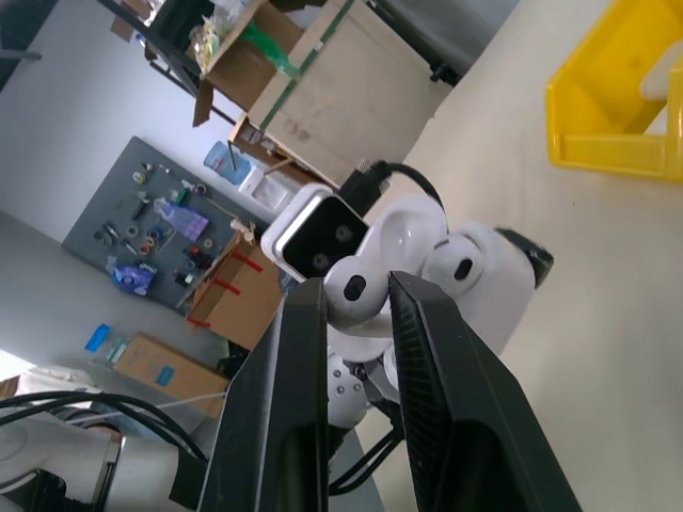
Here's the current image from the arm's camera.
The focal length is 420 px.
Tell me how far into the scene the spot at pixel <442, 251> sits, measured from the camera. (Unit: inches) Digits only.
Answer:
4.5
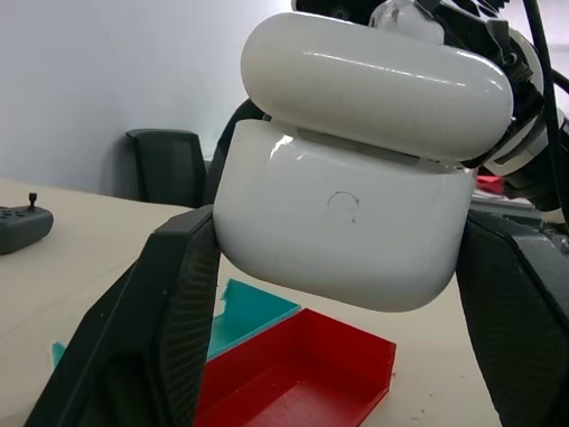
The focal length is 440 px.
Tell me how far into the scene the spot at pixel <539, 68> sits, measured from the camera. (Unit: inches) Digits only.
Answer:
8.0
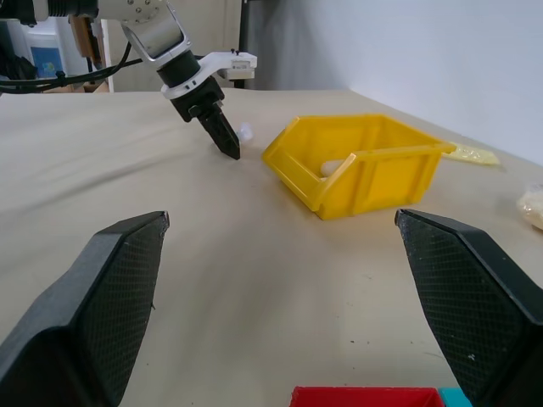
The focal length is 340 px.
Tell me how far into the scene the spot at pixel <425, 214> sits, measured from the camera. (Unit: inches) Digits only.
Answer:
3.8
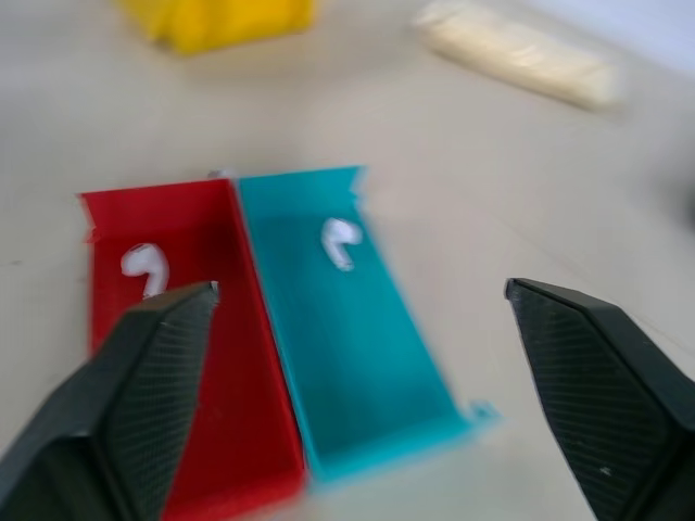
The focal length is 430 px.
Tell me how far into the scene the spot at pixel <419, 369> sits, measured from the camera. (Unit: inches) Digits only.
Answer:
8.4
